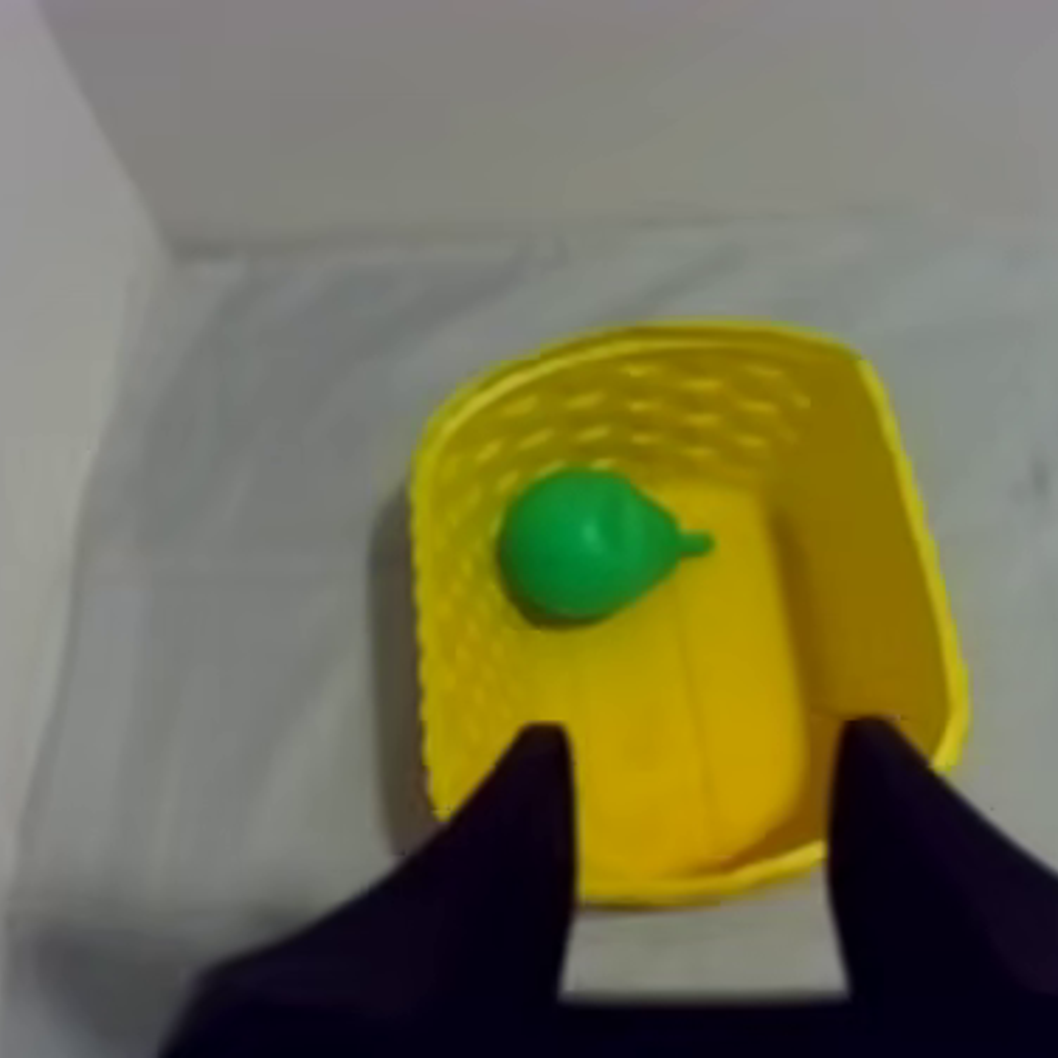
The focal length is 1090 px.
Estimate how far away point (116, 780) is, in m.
0.485
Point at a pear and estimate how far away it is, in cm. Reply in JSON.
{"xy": [586, 544], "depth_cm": 48.2}
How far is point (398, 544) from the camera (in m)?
0.543
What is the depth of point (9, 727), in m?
0.480
